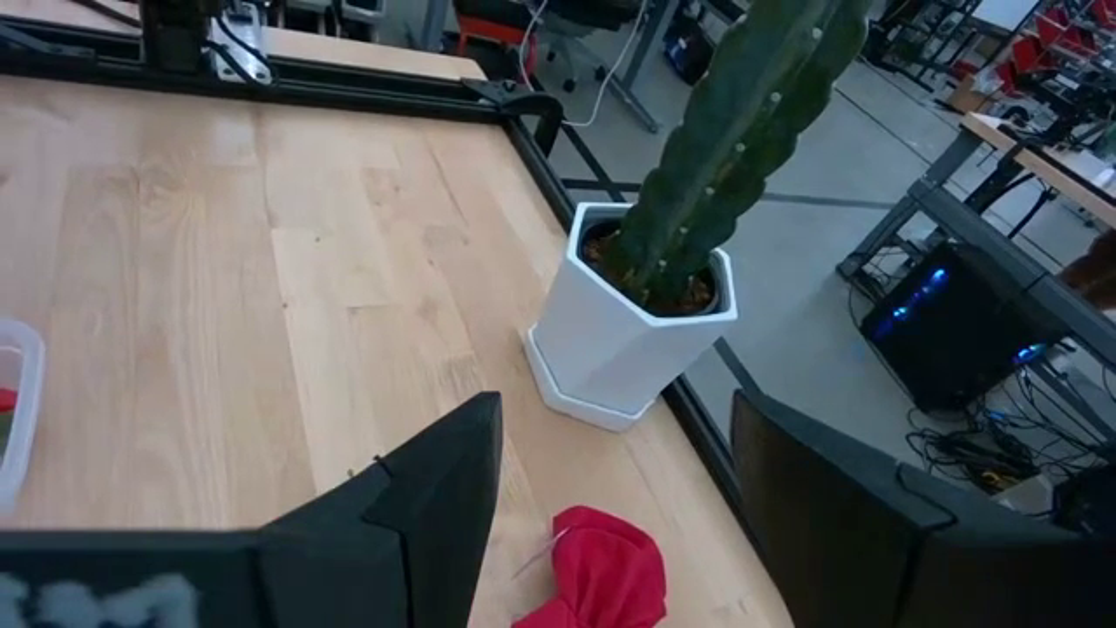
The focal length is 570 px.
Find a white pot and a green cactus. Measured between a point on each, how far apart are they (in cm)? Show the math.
White pot: at (611, 351), depth ≈ 39.6 cm
Green cactus: at (789, 49), depth ≈ 29.4 cm
Offset across the image ≈ 18.4 cm
Depth offset = 39.6 − 29.4 = 10.2 cm
Total distance = √(offset across the image² + depth offset²) = √(18.4² + 10.2²) = 21.0 cm
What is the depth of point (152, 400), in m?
0.355
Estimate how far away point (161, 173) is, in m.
0.490
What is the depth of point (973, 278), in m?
2.038
